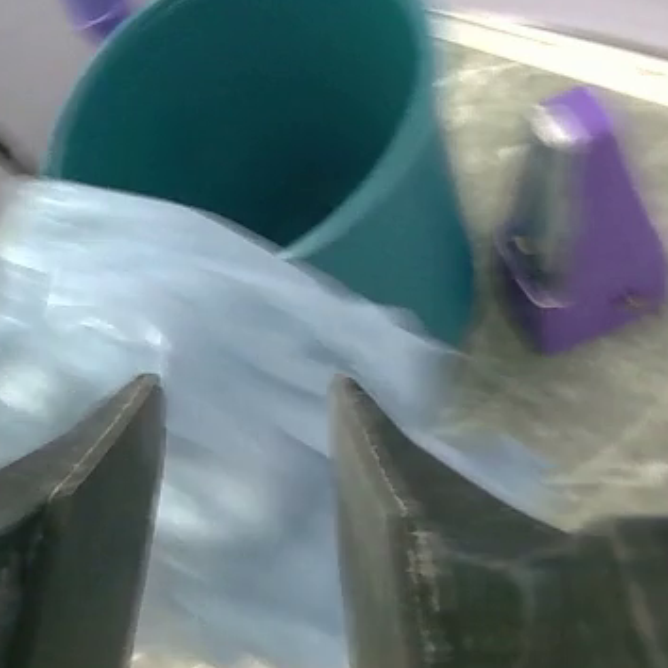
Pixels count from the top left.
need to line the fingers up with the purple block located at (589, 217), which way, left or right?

Right.

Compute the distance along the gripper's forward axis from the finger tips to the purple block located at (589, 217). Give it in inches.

About 9.6 inches.

